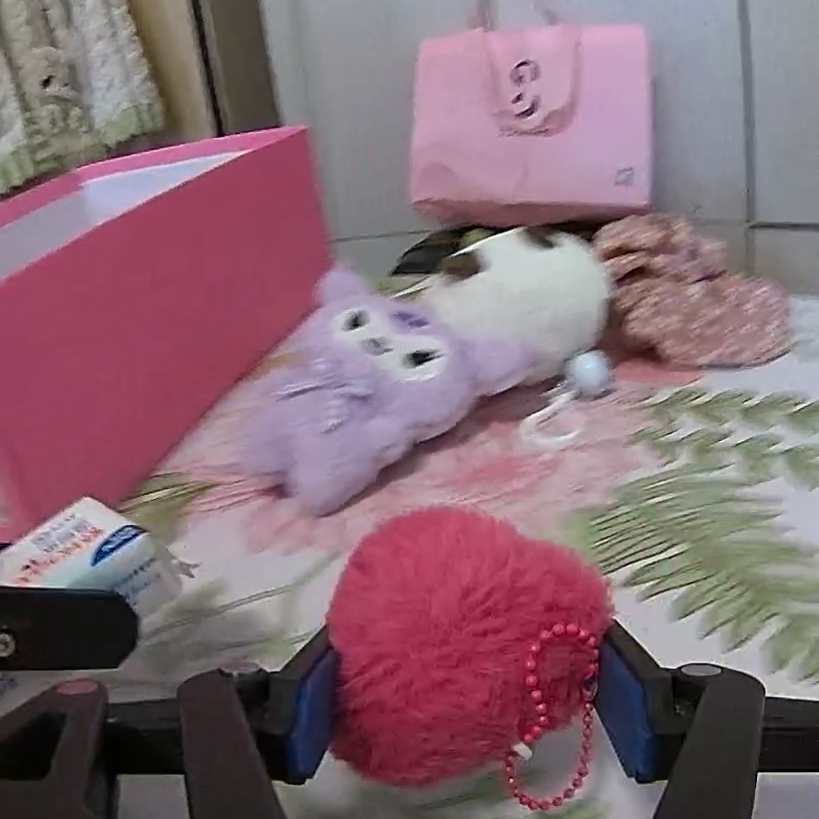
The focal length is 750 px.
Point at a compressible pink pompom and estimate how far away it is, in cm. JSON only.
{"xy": [442, 601], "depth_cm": 12.5}
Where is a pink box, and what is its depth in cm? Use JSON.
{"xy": [20, 366], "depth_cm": 22.8}
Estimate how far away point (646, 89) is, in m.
0.826
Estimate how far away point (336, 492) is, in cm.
26.3
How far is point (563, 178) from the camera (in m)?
0.879
